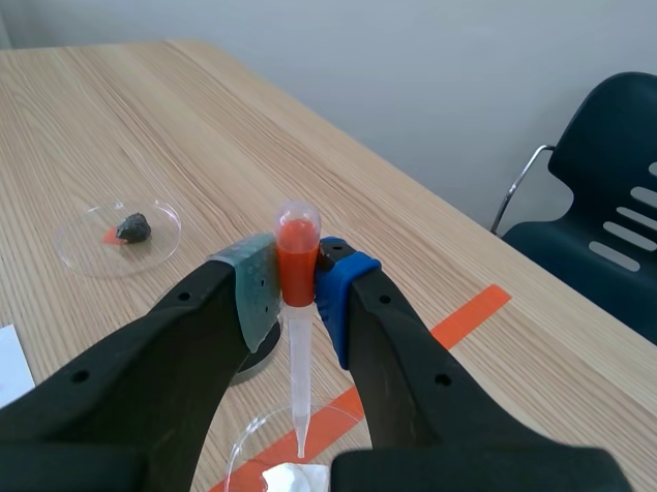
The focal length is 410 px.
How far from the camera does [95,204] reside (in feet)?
1.189

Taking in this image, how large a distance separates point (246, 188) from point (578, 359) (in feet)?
1.073

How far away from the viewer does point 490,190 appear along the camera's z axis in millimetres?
1021

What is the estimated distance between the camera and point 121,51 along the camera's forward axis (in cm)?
64.7

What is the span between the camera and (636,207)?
79.4 cm

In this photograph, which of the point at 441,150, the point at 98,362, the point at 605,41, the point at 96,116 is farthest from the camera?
the point at 441,150

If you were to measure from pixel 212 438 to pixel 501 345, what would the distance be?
0.693ft

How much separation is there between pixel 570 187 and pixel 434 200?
1.918ft

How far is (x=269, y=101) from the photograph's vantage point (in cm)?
58.1

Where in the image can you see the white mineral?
(293, 479)

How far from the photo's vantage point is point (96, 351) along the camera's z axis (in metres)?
0.066

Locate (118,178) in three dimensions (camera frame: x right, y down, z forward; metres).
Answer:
(-0.205, -0.066, 0.396)

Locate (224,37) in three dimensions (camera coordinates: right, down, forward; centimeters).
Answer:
(-23.6, -47.0, 90.6)

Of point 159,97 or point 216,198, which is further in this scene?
point 159,97

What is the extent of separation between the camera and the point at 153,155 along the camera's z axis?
0.435 m

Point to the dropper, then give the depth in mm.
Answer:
(299, 349), 129 mm

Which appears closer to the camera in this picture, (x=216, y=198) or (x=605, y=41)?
(x=216, y=198)

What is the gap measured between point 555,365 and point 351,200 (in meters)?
0.234

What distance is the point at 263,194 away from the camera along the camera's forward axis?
1.335ft
